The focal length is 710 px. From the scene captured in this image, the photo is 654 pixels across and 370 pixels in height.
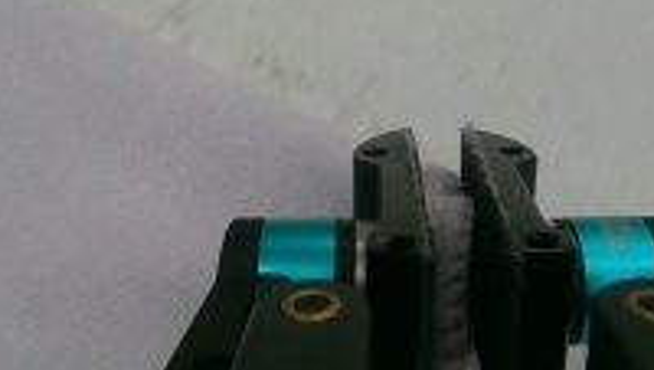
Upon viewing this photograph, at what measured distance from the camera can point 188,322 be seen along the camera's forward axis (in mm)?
130

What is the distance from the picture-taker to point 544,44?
15.5 cm

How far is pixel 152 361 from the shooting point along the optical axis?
0.127 metres

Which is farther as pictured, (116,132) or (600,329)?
(116,132)

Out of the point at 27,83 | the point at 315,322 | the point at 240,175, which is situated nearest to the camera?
the point at 315,322

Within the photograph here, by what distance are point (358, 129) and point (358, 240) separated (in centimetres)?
6.8

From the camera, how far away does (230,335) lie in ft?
0.244

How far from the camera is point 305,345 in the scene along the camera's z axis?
2.53 inches

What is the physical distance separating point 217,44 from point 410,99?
0.048 metres

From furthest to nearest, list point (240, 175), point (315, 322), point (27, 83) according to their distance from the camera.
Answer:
point (27, 83), point (240, 175), point (315, 322)

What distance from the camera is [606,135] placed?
14.1 centimetres

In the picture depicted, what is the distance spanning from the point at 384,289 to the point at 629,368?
0.027 m

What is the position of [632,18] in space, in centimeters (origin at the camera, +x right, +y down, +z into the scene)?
(7.0, -3.8, 15.6)

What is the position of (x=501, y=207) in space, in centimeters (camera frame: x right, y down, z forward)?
(2.1, 0.3, 8.4)

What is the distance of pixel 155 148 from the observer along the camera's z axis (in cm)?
15.2

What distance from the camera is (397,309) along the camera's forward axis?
0.259 feet

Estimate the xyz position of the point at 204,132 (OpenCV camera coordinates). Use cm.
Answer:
(-2.6, -1.1, 15.3)

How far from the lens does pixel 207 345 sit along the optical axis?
0.073 meters

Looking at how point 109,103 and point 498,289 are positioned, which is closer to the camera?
point 498,289

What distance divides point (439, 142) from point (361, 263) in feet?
0.226

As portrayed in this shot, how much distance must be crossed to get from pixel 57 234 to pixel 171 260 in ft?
0.082

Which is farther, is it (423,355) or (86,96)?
(86,96)
